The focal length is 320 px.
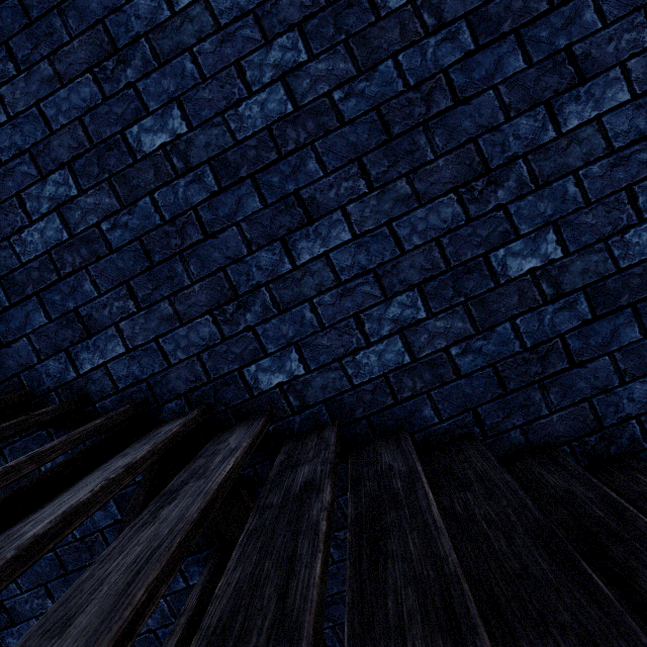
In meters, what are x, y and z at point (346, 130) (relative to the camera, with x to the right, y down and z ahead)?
(0.12, -1.02, 1.72)

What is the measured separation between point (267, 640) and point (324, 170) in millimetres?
1848

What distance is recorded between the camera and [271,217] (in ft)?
5.90

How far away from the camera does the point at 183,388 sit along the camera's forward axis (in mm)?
1940

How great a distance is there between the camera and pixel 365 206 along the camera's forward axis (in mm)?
1746

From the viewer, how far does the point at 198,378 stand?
1926mm

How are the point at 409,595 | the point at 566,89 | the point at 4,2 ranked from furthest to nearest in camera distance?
the point at 4,2
the point at 566,89
the point at 409,595

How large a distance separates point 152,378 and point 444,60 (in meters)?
2.37

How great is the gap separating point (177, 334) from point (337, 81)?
164cm

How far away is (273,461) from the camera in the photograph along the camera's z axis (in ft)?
6.34

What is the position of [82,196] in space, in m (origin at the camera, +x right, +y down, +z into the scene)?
(-1.40, -0.74, 1.88)

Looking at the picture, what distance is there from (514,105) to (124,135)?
2094mm

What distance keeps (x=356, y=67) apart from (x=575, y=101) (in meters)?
1.11

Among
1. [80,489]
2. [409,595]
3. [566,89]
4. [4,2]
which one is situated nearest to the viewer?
[409,595]

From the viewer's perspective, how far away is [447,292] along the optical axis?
1749 millimetres

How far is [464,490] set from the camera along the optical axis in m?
1.40

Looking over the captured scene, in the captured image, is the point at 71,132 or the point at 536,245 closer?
the point at 536,245

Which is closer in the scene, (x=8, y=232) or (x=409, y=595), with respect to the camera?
(x=409, y=595)

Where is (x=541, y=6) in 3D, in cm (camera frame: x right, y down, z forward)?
(107, -155, 158)

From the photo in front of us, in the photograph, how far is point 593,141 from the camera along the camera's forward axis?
162cm

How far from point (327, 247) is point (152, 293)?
1062 millimetres

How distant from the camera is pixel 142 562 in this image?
85 cm

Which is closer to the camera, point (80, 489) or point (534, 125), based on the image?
point (80, 489)
